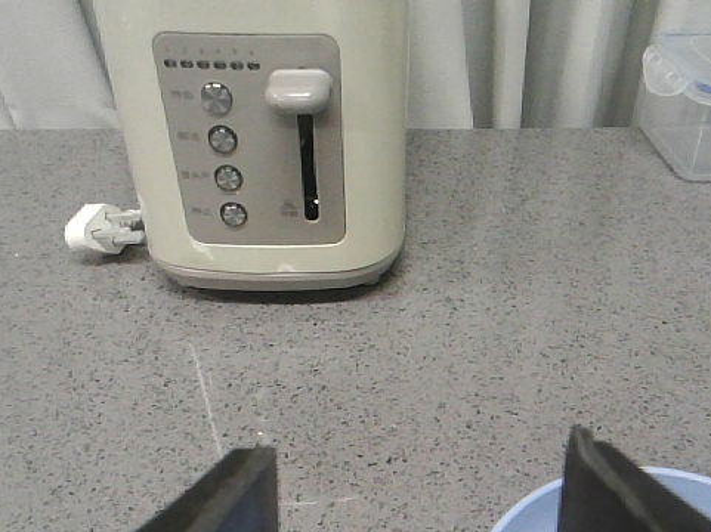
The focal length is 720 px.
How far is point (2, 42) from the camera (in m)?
0.564
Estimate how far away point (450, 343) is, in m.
0.400
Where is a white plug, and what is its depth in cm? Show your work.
Pixel: (99, 228)
Edges: (105, 204), (105, 253)
Size in pixels = 253 − 204 = 49 px
Real size ≈ 3.0 cm
Distance = focal length × real size ÷ size in pixels = 720 × 3.0 ÷ 49 = 44.1 cm
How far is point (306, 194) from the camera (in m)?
0.374
